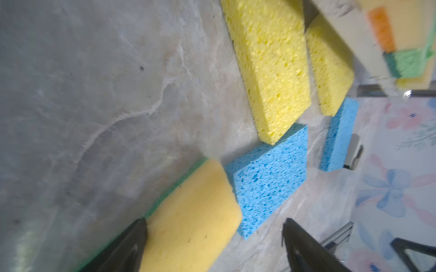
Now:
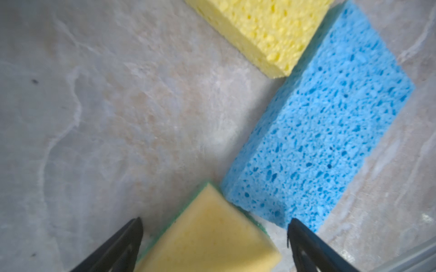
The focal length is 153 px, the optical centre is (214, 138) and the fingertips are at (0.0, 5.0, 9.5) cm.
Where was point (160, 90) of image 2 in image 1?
[211, 119]
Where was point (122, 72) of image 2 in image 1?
[197, 97]
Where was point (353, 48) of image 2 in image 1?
[298, 145]
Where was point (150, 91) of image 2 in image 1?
[206, 116]
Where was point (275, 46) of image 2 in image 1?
[273, 129]
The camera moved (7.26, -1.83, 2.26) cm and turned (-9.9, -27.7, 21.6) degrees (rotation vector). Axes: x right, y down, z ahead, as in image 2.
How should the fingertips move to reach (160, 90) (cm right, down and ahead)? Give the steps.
Match in image 1: (211, 119)
Lens distortion: small
With the camera's turn undone = (211, 119) rotated by (9.9, 27.7, -21.6) degrees = (276, 75)
Disparity in x = 276 - 160 = 116 px
Pixels from centre = 276 - 214 = 62 px
Depth = (focal length * move right - pixels from centre * move ahead) / disparity = (153 * 7.26 - 62 * 2.26) / 116 = (1110.78 - 140.12) / 116 = 970.66 / 116 = 8.4 cm
Right of the camera = (x - centre x) * depth / focal length = (160 - 214) * 8.4 / 153 = -3.0 cm
Down from the camera = (y - centre y) * depth / focal length = (90 - 138) * 8.4 / 153 = -2.6 cm
From the fingertips = (right, down, depth) - fingertips = (-3.0, -2.6, 8.4) - (0.0, 5.0, 9.5) = (-3.0, -7.6, -1.1) cm
Between the fingers? no
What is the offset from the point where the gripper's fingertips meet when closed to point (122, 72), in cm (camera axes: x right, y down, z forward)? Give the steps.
Match in image 1: (197, 97)
Lens distortion: small
With the camera's turn undone = (197, 97) rotated by (9.9, 27.7, -21.6) degrees = (252, 60)
Disparity in x = 252 - 122 = 130 px
Pixels from centre = 252 - 214 = 38 px
Depth = (focal length * move right - pixels from centre * move ahead) / disparity = (153 * 7.26 - 38 * 2.26) / 130 = (1110.78 - 85.88) / 130 = 1024.9 / 130 = 7.9 cm
Right of the camera ~ -4.7 cm
Down from the camera ~ -3.2 cm
From the fingertips = (right, down, depth) - fingertips = (-4.7, -3.2, 7.9) - (0.0, 5.0, 9.5) = (-4.7, -8.2, -1.6) cm
Between the fingers? no
